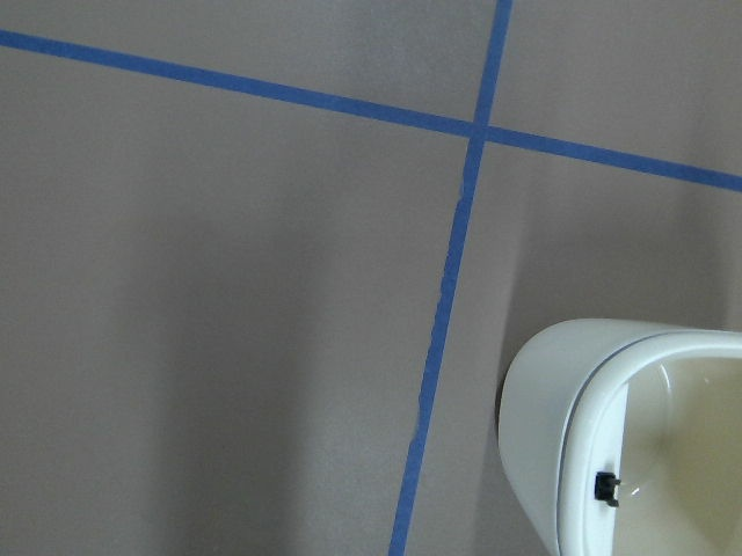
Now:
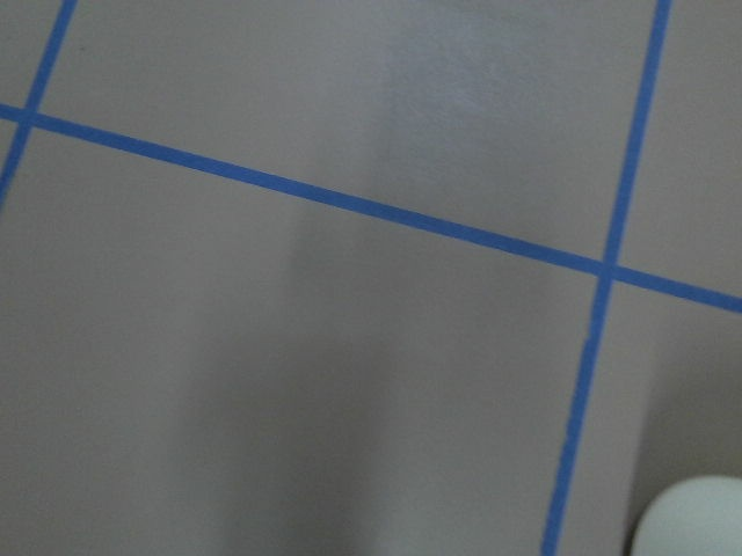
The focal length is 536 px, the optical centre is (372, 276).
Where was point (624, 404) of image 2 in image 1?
[496, 261]
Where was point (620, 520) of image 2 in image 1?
[493, 368]
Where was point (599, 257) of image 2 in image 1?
[471, 119]
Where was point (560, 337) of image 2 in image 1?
[433, 201]
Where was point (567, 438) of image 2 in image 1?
[442, 296]
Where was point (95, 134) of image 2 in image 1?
out of view
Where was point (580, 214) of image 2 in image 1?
[450, 76]
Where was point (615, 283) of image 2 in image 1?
[486, 144]
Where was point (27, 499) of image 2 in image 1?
out of view
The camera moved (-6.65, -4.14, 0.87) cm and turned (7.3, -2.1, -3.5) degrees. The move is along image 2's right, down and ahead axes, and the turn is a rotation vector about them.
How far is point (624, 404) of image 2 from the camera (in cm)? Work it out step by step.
Match in image 1: (496, 261)
Lens distortion: small
With the camera's turn undone = (496, 261) rotated by (-7.3, 2.1, 3.5) degrees = (516, 338)
Disparity in x = 516 - 624 = -108 px
Pixels from centre = 516 - 372 = 144 px
Depth = (focal length × move right - pixels from centre × move ahead) / disparity = (536 × (-6.65) - 144 × 0.87) / (-108) = (-3564.4 - 125.28) / (-108) = -3689.68 / (-108) = 34.2 cm
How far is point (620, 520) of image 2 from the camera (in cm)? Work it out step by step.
Match in image 1: (493, 368)
Lens distortion: small
With the camera's turn undone = (493, 368) rotated by (-7.3, 2.1, 3.5) degrees = (510, 450)
Disparity in x = 510 - 620 = -110 px
Pixels from centre = 510 - 372 = 138 px
Depth = (focal length × move right - pixels from centre × move ahead) / disparity = (536 × (-6.65) - 138 × 0.87) / (-110) = (-3564.4 - 120.06) / (-110) = -3684.46 / (-110) = 33.5 cm
